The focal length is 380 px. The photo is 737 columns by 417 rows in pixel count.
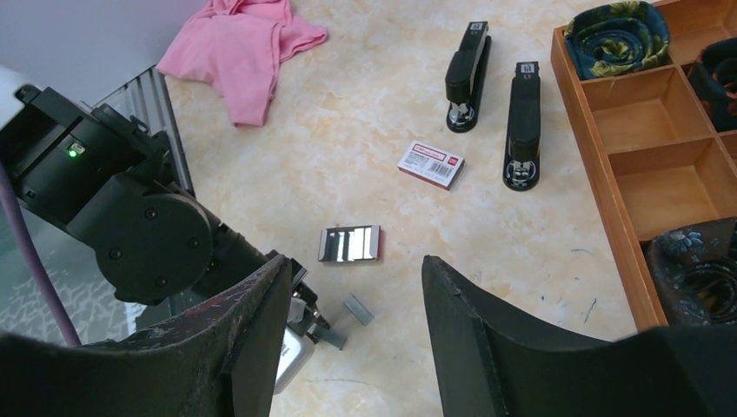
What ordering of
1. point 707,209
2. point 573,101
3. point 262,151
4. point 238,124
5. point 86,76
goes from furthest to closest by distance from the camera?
1. point 86,76
2. point 238,124
3. point 262,151
4. point 573,101
5. point 707,209

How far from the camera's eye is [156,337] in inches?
2.80

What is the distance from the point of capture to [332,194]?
1.552 ft

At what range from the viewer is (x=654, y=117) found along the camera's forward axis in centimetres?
38.0

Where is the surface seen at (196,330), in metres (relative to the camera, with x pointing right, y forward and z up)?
(-0.035, 0.075, -0.024)

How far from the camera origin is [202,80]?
26.70 inches

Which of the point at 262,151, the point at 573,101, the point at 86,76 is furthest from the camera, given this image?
the point at 86,76

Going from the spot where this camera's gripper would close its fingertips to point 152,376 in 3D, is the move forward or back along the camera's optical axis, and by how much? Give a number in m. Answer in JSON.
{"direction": "back", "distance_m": 0.099}

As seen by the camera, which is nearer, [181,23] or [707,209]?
[707,209]

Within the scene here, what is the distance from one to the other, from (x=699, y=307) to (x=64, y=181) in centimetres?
42.9

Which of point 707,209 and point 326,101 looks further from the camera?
point 326,101

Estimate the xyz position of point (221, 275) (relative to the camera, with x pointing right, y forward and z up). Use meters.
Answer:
(-0.112, 0.285, -0.049)

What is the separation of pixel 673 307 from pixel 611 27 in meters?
0.296

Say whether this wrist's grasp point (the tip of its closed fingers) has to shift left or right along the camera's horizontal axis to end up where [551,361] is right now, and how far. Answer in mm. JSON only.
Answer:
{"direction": "right", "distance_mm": 28}

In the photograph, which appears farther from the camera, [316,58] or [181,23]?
[181,23]

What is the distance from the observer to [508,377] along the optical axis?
0.208ft

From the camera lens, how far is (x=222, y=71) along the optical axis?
24.11 inches

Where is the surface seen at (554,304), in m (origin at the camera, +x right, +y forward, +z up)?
(0.168, 0.339, -0.085)

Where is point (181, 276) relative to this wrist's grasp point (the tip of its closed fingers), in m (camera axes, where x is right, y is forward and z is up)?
(-0.100, 0.059, -0.016)

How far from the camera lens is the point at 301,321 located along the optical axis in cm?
23.3

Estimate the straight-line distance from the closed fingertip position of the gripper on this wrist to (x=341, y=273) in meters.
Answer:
0.278

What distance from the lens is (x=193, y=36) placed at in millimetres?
677

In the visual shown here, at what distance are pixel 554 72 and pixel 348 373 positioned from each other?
414mm

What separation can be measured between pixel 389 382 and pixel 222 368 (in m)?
0.313

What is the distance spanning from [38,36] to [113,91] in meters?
0.139

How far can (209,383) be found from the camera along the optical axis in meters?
0.069

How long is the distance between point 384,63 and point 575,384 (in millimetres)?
550
